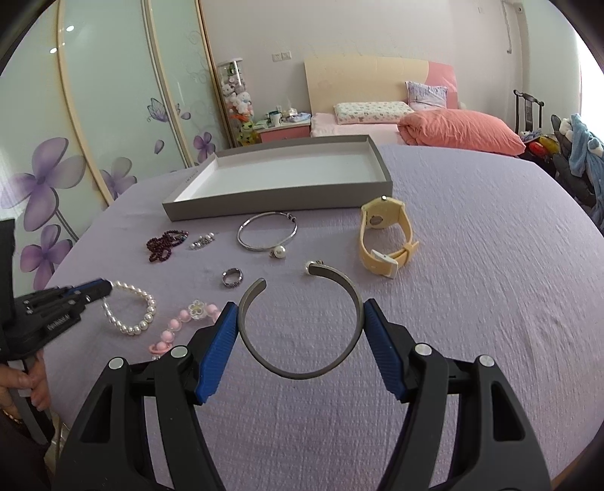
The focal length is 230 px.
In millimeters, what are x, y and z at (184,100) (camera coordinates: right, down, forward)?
(-907, -1119, 1378)

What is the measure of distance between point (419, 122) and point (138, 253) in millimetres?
1247

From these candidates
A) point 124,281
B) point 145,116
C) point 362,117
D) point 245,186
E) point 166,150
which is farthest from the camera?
point 362,117

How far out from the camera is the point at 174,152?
1.386 metres

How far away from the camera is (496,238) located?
20.1 centimetres

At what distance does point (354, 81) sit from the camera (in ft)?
5.544

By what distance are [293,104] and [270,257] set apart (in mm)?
2198

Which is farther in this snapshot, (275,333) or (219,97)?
(219,97)

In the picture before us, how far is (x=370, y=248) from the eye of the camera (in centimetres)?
22.4

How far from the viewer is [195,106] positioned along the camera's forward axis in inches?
60.50

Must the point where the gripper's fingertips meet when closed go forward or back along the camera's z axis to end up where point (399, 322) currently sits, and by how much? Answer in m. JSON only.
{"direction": "forward", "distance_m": 0.032}

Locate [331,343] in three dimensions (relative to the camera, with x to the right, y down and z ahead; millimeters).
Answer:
(22, 72, 159)

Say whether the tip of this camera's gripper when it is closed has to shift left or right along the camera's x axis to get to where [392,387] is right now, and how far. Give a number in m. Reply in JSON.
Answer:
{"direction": "right", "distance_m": 0.031}

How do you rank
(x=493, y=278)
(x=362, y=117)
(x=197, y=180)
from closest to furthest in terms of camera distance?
(x=493, y=278)
(x=197, y=180)
(x=362, y=117)

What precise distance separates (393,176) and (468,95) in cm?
249.9

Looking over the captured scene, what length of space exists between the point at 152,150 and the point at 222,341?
1.550 meters

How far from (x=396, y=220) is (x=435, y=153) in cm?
27.5

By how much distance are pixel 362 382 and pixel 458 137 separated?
120.7 centimetres

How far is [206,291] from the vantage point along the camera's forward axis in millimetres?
213

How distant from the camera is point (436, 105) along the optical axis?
157.1 centimetres

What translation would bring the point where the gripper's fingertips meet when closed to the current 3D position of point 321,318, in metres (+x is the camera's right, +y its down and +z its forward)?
(0.014, 0.021, 0.047)

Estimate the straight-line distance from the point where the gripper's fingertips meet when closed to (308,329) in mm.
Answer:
50

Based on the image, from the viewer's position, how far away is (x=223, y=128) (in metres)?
2.044

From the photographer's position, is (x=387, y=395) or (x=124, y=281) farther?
(x=124, y=281)

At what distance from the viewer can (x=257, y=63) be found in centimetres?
168.1

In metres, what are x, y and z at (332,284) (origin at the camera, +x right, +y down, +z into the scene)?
(0.027, 0.034, 0.199)

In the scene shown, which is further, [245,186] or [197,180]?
[197,180]
